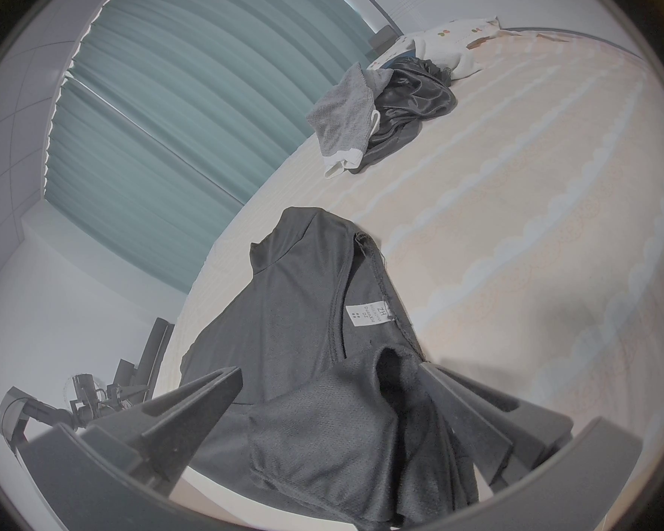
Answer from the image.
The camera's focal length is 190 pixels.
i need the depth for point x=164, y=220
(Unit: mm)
I'd estimate 1538 millimeters.
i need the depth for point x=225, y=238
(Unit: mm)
I'd estimate 1136 millimeters.
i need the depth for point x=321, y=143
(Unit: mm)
I'd estimate 384 millimeters.
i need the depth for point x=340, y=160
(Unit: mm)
I'd estimate 318 millimeters.
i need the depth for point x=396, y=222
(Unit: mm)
I'd estimate 191 millimeters.
